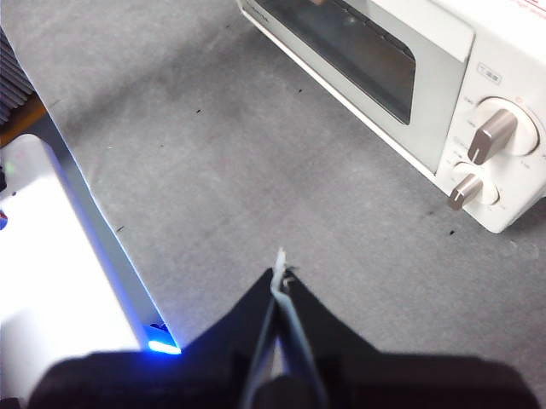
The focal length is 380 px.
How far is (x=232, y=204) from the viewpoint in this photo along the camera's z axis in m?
0.397

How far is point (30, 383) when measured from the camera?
37.7 cm

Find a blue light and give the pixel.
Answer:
(164,347)

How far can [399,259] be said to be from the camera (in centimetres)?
34.0

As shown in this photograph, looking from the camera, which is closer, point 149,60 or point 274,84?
point 274,84

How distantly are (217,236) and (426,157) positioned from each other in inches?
8.24

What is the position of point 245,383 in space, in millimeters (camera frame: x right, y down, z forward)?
(-6, 33, 70)

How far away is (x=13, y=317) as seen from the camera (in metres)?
0.407

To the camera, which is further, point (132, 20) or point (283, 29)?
point (132, 20)

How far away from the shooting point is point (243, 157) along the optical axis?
41.4 centimetres

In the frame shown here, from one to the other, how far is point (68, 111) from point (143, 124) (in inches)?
4.62

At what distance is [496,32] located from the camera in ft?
0.542

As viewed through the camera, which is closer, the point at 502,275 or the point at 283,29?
the point at 502,275

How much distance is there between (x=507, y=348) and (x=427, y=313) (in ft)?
0.201

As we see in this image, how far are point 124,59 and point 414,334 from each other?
475 millimetres

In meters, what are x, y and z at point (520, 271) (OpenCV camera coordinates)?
(0.197, 0.056, 0.316)

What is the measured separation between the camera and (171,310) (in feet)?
1.217

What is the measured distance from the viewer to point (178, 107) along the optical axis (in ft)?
1.508

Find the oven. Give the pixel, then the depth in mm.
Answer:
(409, 85), 257 mm
